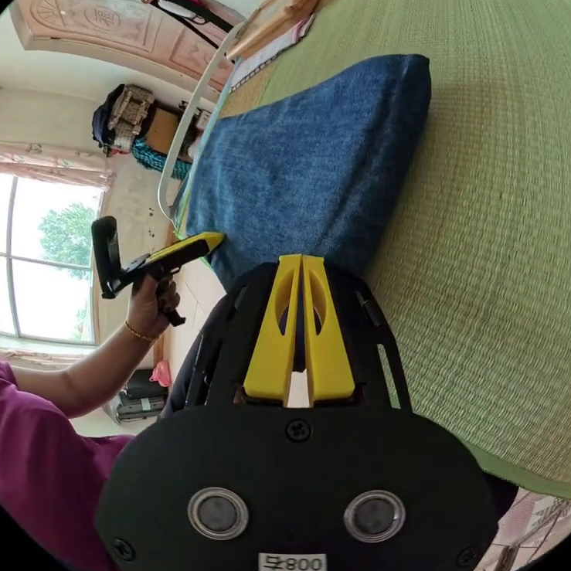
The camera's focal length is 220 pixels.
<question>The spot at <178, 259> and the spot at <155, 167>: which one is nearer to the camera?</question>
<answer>That's the spot at <178, 259>.</answer>
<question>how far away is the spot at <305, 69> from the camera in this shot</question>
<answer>Close to 0.310 m.</answer>
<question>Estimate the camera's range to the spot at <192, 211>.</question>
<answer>About 0.440 m from the camera.</answer>
